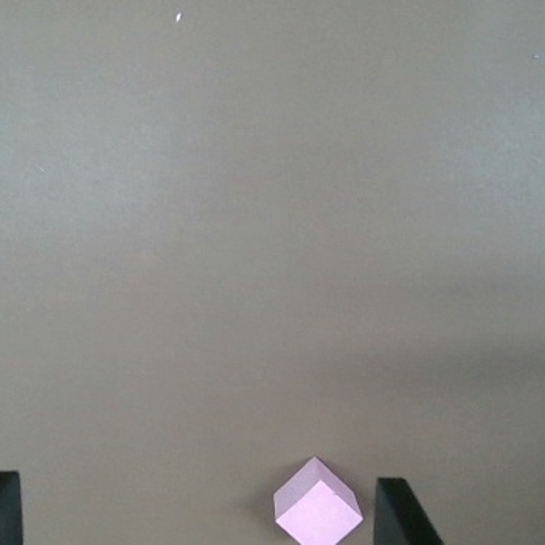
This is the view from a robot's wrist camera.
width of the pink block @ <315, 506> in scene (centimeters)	7.7
